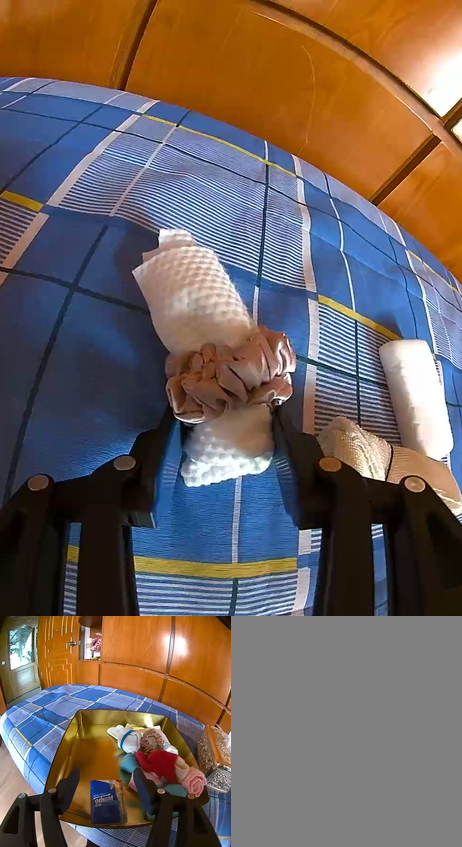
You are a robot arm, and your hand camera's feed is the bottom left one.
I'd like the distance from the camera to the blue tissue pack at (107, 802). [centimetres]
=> Depth: 13.2 centimetres.
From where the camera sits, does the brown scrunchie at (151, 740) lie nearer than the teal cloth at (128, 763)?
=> no
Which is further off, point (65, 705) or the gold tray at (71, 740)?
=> Point (65, 705) is deeper.
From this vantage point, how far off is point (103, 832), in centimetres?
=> The depth is 12.0 centimetres.
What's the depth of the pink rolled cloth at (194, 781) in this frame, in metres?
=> The depth is 0.118 metres.
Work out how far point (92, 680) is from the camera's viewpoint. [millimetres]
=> It's 665 millimetres away.
